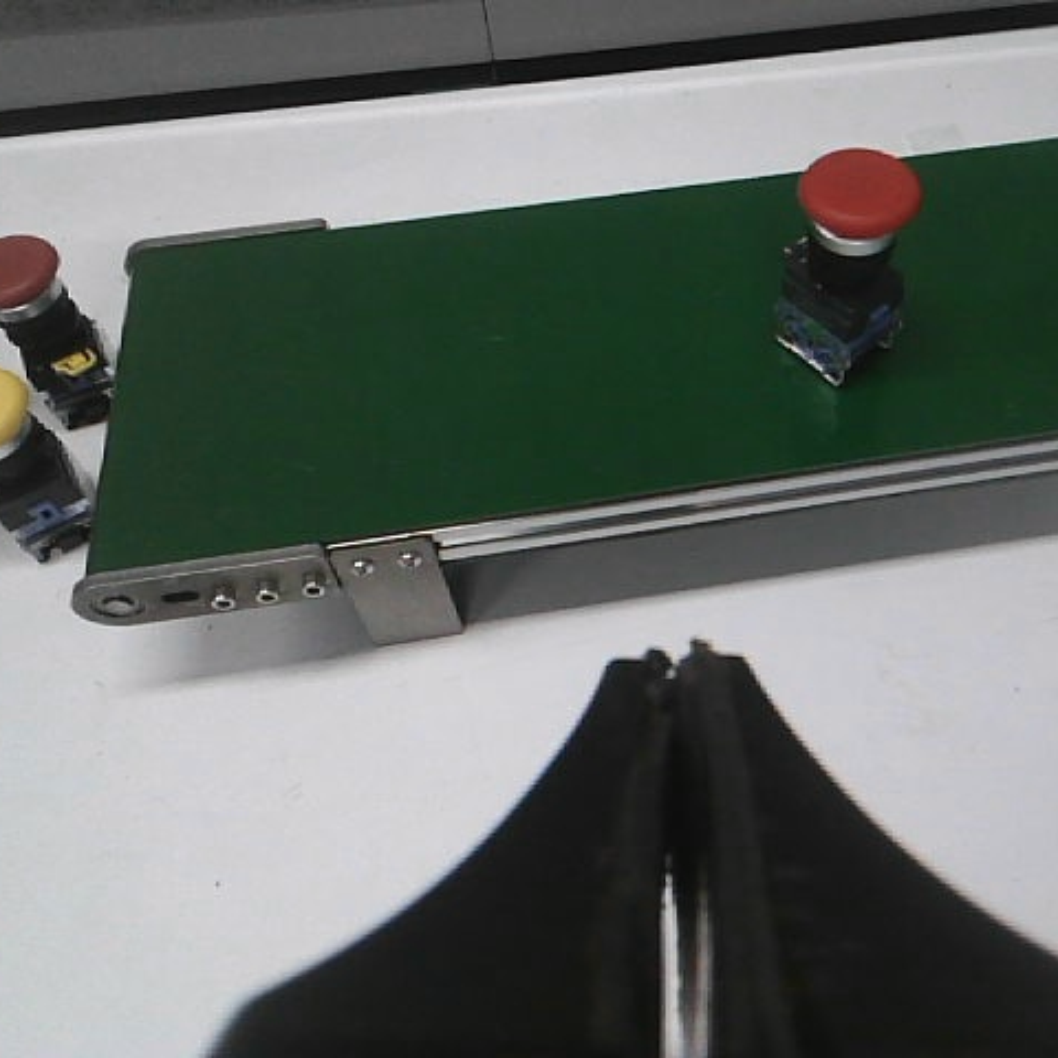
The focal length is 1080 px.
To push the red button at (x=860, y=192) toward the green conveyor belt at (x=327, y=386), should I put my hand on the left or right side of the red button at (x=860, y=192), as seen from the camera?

right

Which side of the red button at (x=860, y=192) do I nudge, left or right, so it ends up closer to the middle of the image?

right

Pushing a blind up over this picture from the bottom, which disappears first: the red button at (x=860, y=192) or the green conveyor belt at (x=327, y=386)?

the green conveyor belt

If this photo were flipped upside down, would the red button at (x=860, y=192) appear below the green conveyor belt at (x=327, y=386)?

yes

